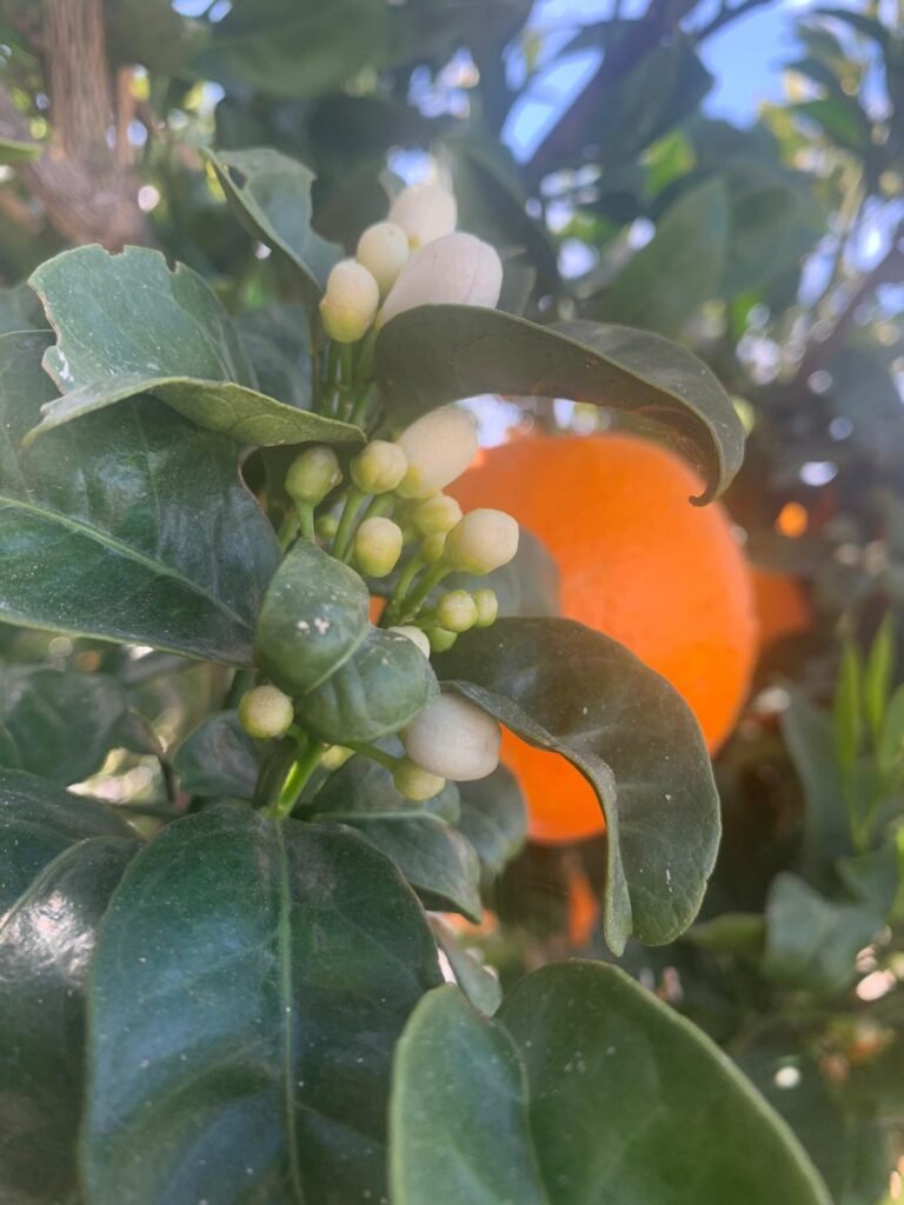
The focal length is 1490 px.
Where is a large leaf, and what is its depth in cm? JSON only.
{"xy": [557, 370], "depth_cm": 18.8}
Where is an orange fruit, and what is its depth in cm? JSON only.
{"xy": [625, 586], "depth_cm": 28.3}
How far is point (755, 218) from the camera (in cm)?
34.6
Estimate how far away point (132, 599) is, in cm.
18.6
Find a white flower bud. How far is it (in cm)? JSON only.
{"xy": [447, 277], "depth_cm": 19.9}
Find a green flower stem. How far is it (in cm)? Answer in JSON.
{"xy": [297, 779], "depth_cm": 20.0}
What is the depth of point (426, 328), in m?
0.19
